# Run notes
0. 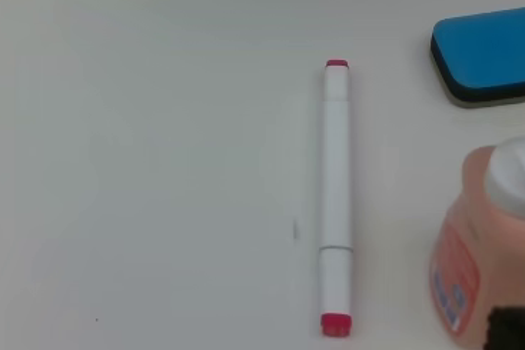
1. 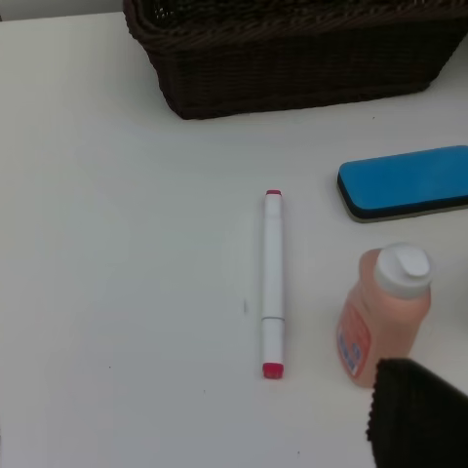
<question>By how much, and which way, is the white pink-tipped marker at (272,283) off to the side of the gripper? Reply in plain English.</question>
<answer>Should be 7.2 cm to the right.</answer>
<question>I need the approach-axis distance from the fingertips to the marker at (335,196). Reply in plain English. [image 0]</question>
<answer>Looks like 26.0 cm.</answer>
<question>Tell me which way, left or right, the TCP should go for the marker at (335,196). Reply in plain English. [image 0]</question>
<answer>Pretty sure it's right.</answer>
